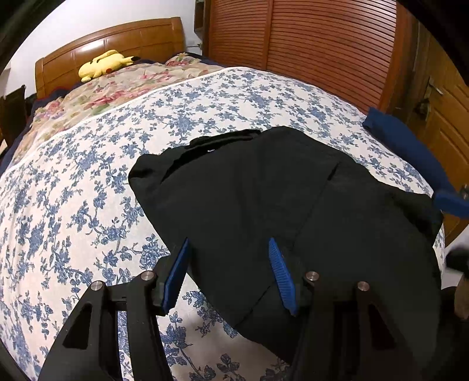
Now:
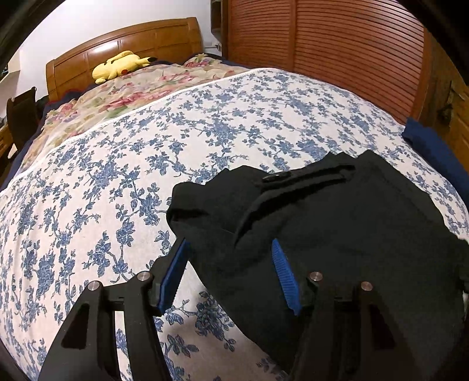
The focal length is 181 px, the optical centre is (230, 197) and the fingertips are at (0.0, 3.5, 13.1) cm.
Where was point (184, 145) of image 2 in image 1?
[150, 136]
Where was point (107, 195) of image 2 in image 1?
[88, 176]
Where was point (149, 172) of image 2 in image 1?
[121, 157]
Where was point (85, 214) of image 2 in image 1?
[71, 190]
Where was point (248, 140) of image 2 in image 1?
[203, 130]
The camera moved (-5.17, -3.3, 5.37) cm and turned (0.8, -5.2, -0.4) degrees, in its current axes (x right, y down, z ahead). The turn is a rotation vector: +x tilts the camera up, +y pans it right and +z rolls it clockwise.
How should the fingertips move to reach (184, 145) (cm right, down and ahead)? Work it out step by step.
Match in image 1: (150, 136)
Lens distortion: too large to triangulate
Estimated depth ≈ 28.1 cm
Right of the camera ≈ -7.6 cm
Down from the camera ≈ -8.5 cm
Offset = (right, down, depth) - fingertips = (-7.6, -8.5, 28.1) - (0.0, 3.5, 13.1) = (-7.6, -12.0, 15.0) cm
Between the fingers? no
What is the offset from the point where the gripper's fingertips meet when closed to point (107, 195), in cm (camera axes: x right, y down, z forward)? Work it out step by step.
Match in image 1: (88, 176)
Lens distortion: too large to triangulate
Estimated depth ≈ 20.8 cm
Right of the camera ≈ -17.0 cm
Down from the camera ≈ -0.2 cm
Offset = (right, down, depth) - fingertips = (-17.0, -0.2, 20.8) - (0.0, 3.5, 13.1) = (-17.0, -3.7, 7.7) cm
Between the fingers? no
